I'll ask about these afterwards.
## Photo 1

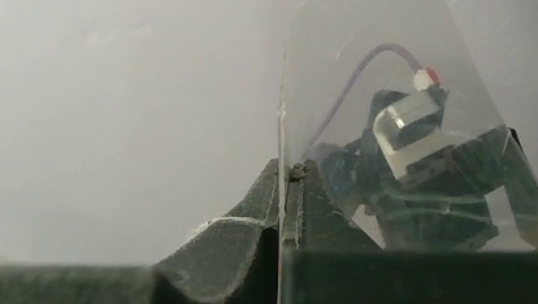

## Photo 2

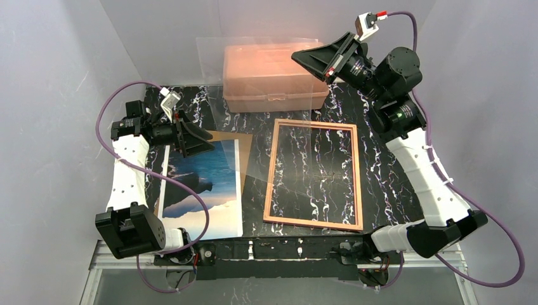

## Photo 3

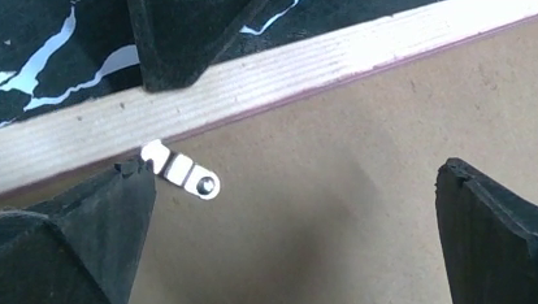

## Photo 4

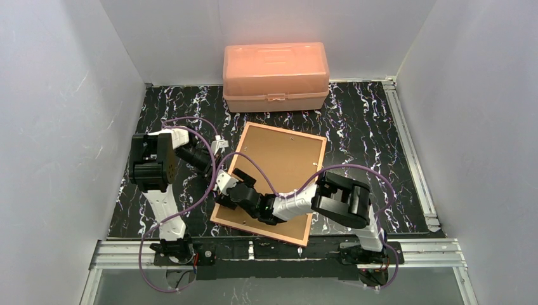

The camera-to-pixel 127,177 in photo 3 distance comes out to 135 mm.
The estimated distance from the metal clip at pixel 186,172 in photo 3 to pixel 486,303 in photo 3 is 88 mm.
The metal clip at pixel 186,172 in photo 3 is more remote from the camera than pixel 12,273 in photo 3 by 75 mm.
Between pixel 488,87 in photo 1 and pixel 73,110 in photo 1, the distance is 595 mm.
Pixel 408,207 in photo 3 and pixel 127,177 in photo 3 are 91 mm apart.
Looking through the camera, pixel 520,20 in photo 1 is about 766 mm away.
